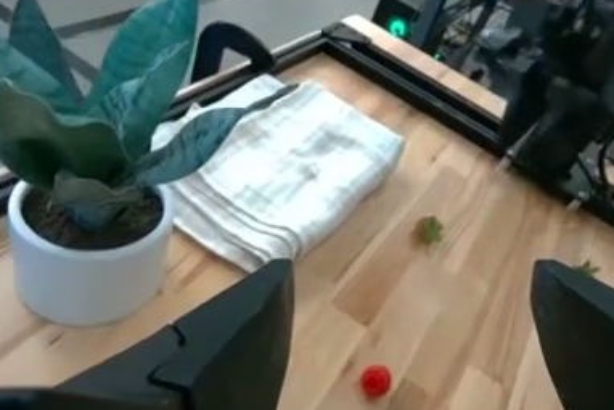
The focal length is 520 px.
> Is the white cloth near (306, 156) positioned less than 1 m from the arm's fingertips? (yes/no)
Yes
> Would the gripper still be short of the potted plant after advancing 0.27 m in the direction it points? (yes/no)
No
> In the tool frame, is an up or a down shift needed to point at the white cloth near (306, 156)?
Down
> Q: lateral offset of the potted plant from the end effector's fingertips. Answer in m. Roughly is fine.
Left by 0.19 m
